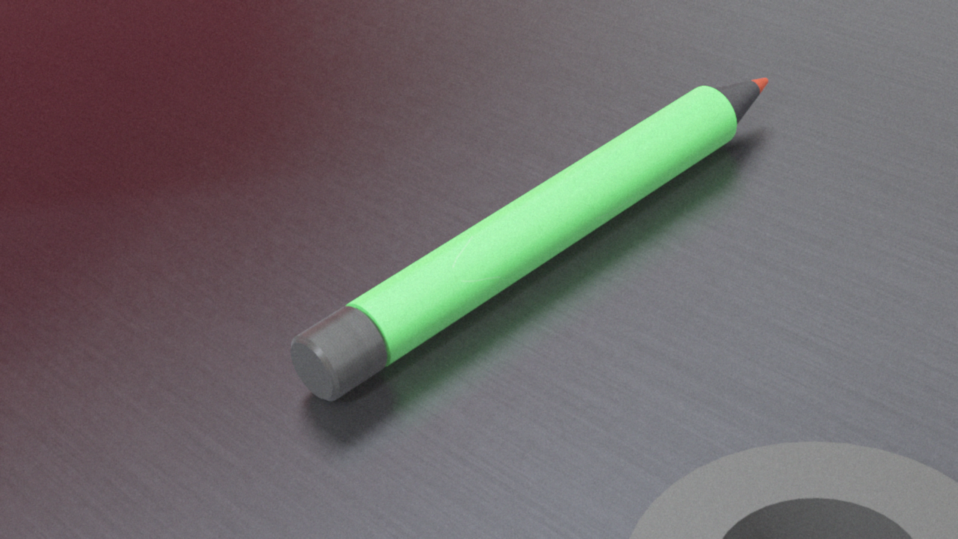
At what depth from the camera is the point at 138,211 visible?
0.398 metres

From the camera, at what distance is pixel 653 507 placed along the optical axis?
26.1cm

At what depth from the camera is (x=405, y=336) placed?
327mm

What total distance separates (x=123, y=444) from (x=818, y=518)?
0.140m

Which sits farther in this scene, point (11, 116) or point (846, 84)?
point (11, 116)

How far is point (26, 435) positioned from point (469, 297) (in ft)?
0.311

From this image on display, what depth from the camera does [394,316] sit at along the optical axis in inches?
12.82

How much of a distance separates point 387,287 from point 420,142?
8.7 cm

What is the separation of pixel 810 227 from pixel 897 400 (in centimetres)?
6.2

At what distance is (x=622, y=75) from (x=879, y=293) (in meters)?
0.117

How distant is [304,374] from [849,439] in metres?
0.108

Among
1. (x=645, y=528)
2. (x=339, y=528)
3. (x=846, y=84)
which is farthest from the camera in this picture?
(x=846, y=84)

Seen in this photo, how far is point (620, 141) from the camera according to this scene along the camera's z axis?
368 mm

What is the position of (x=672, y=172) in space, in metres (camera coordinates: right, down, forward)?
(0.045, -0.022, 0.372)

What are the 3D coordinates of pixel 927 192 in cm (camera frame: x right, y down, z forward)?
(10.1, -1.7, 36.2)

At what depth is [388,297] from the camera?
32.8 cm

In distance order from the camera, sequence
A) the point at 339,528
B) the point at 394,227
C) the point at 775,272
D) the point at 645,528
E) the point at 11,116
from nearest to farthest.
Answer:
the point at 645,528 → the point at 339,528 → the point at 775,272 → the point at 394,227 → the point at 11,116

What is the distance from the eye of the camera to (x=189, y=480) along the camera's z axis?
1.019ft

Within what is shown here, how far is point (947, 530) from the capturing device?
249 millimetres

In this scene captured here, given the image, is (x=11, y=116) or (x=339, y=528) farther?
(x=11, y=116)

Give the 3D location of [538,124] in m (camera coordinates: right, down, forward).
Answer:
(0.015, -0.037, 0.410)

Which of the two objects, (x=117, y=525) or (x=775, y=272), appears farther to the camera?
(x=775, y=272)

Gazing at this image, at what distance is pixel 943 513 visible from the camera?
0.252 m
